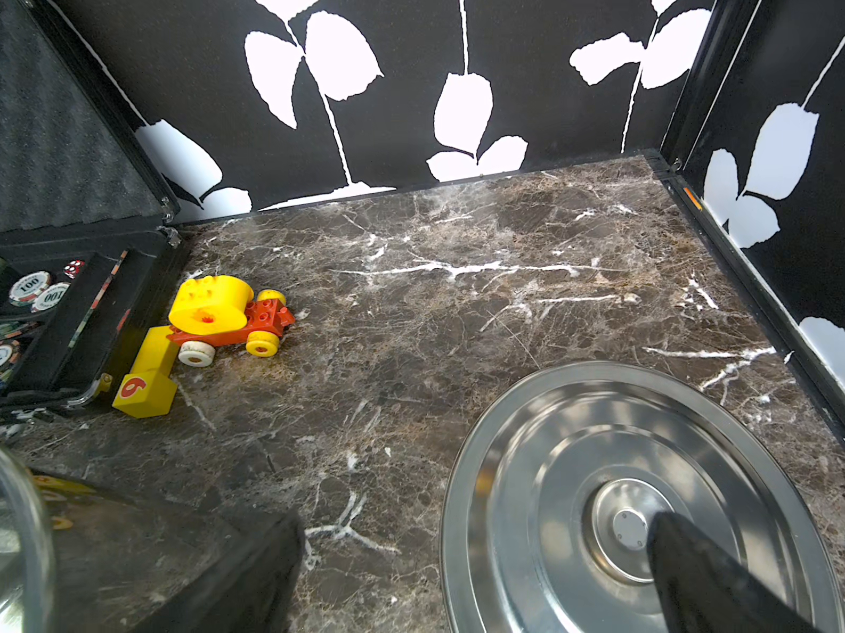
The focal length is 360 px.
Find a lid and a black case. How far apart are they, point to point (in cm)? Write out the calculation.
Lid: at (601, 445), depth ≈ 27.6 cm
Black case: at (68, 195), depth ≈ 39.6 cm
Gap in the image plane ≈ 58.9 cm
Depth gap = 39.6 - 27.6 = 12.0 cm
Straight-line distance = √(gap in the image plane² + depth gap²) = √(58.9² + 12.0²) = 60.1 cm
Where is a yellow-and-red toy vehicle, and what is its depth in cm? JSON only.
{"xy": [214, 317], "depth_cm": 32.3}
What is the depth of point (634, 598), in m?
0.226
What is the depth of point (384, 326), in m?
0.370
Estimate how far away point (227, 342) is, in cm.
35.2
